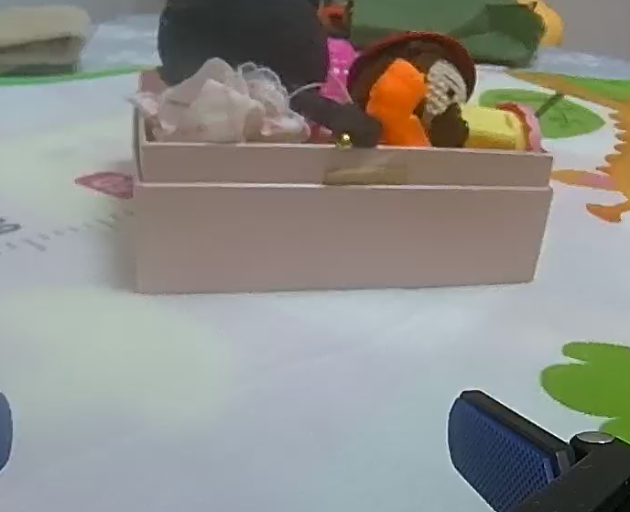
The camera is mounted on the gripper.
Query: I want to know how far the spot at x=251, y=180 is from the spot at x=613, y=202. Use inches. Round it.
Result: 12 in
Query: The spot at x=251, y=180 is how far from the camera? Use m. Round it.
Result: 0.28 m
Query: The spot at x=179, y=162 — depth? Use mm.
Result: 274 mm
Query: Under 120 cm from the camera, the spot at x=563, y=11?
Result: no
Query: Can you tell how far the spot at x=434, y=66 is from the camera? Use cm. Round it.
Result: 36 cm
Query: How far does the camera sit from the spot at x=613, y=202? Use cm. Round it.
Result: 46 cm
